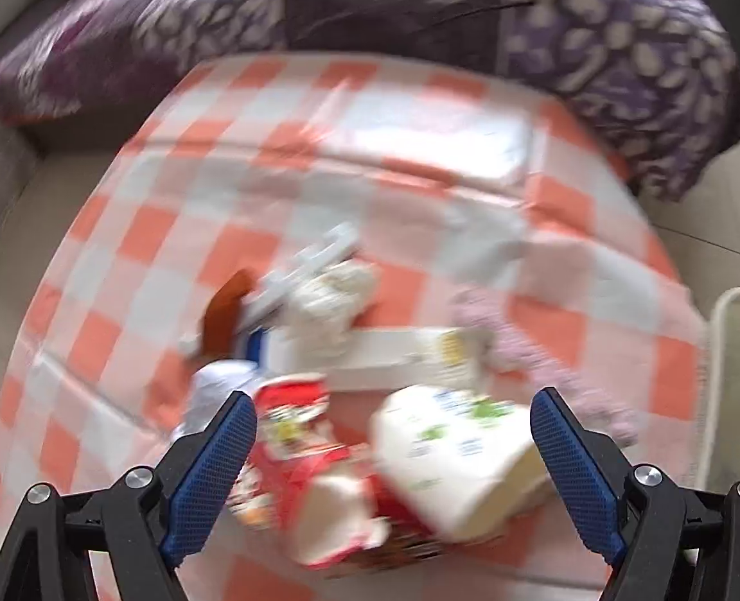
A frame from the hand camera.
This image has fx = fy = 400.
sensor-to-spot at (458, 99) distance	321 mm.
d(the spot at (471, 529), the spot at (181, 199))	335 mm.
nearest pick (the spot at (228, 288), the spot at (568, 84))	The spot at (228, 288).
the spot at (699, 178) minus the spot at (476, 470) depth	220 mm.
the spot at (181, 199) depth value	322 mm.
Euclidean the spot at (699, 178)–the spot at (228, 288)	548 mm.
true distance the spot at (476, 470) to the spot at (568, 84)	380 mm.
the spot at (471, 529) depth from viewpoint	139 mm.
